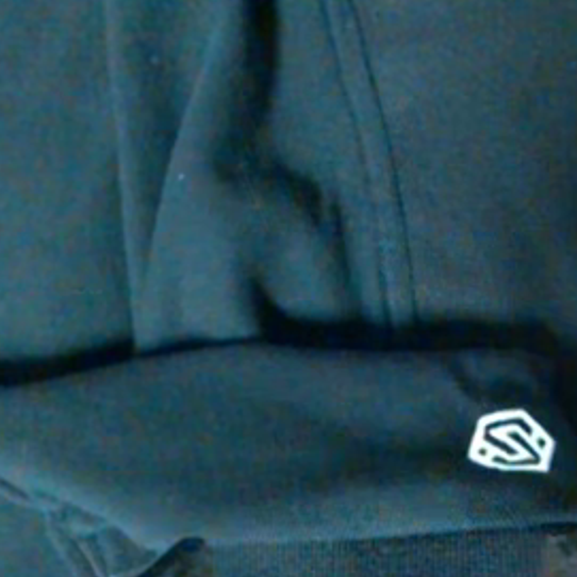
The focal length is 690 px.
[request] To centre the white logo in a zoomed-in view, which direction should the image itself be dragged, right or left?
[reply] left
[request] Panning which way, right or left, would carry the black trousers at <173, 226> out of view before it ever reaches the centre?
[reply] right
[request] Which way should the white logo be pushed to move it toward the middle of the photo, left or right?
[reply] left
